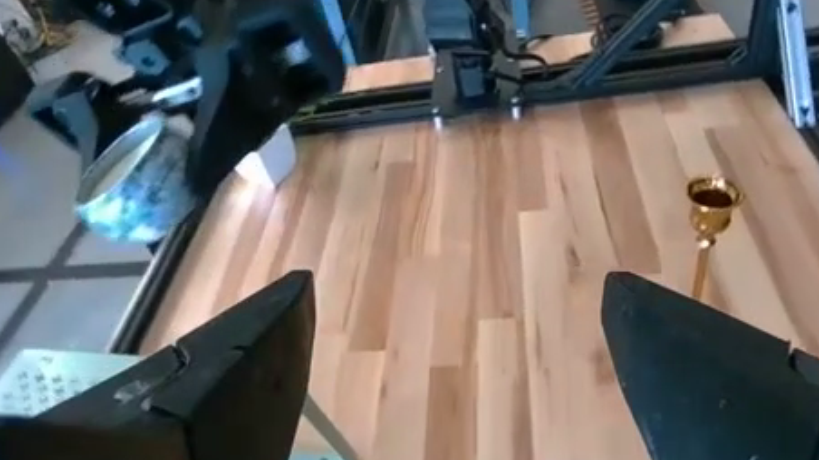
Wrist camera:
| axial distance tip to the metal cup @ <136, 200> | 15.1 cm. |
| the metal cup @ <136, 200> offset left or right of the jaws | 13.1 cm left. |
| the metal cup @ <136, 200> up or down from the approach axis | Down. |
